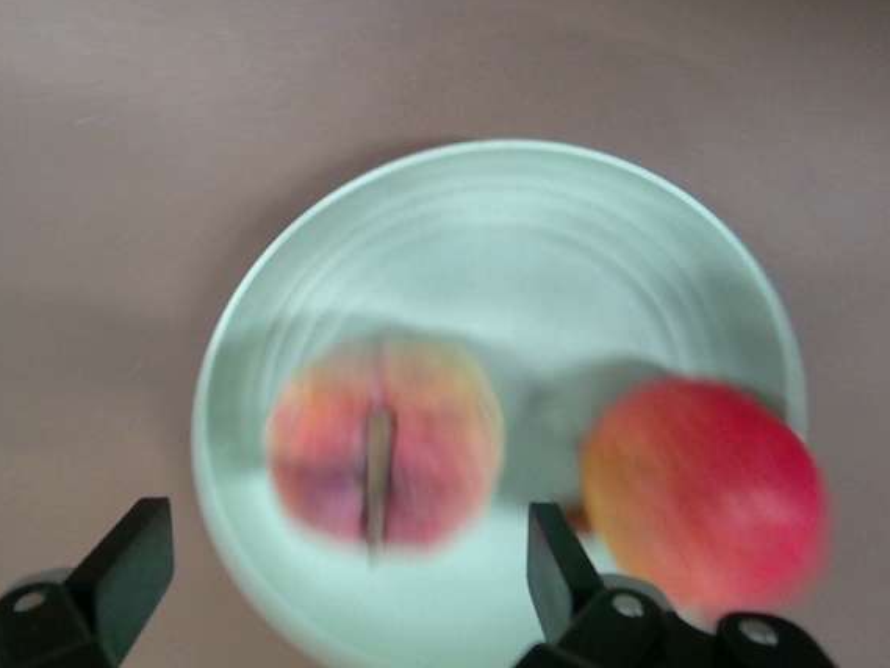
Counting only the direction the gripper points, the green plate at (x=584, y=277) is ahead of the jaw tips by 0.08 m.
Counting only the direction the gripper points, the peach at (x=385, y=441) is ahead of the jaw tips by 0.02 m.
The arm's lateral step to align the jaws with the green plate at (x=584, y=277) is 0.09 m to the right.
